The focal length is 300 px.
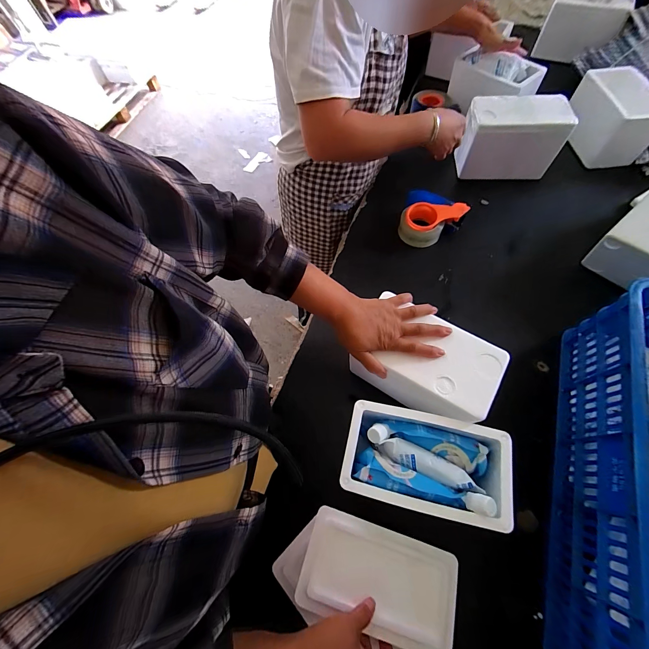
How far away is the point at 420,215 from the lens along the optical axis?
2.398 ft

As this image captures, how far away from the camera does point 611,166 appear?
803 mm

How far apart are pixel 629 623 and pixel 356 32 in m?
0.87

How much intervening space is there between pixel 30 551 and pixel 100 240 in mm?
172

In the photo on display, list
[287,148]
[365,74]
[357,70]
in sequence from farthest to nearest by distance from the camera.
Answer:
1. [287,148]
2. [365,74]
3. [357,70]

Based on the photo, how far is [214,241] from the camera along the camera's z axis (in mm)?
321

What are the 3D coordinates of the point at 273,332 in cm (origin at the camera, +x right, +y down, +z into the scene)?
(-27.1, 4.2, 156.5)

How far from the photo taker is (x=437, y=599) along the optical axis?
0.42m

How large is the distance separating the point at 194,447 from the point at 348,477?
25.2cm

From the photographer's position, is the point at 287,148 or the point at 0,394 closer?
the point at 0,394

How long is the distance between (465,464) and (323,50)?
0.68m

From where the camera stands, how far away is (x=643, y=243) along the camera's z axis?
1.940ft

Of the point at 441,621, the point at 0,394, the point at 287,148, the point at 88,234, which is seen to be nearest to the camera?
the point at 0,394

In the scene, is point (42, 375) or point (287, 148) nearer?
point (42, 375)

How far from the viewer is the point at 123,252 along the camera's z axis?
0.20 m

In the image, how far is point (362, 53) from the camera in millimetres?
498

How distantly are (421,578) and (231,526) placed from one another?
34.3 cm

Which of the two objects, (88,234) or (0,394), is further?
(88,234)

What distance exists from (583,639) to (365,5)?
1.15m

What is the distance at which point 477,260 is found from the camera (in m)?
0.72

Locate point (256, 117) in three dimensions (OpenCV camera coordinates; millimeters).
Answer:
(-545, -1671, 2391)

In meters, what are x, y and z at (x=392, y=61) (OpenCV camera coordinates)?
(0.129, -0.505, 0.567)

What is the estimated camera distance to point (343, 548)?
44.4 cm
